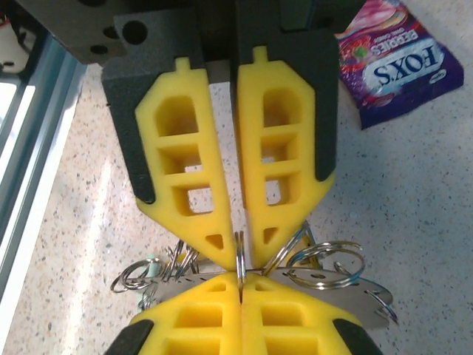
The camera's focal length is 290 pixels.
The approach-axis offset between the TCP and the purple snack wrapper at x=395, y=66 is 9.7 in.
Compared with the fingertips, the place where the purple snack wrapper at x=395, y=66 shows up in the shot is higher.
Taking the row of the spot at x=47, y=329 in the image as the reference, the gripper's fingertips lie above it.
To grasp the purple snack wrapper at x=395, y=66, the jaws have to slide right.
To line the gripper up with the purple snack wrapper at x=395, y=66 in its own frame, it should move 6.2 in to the right and 1.8 in up.
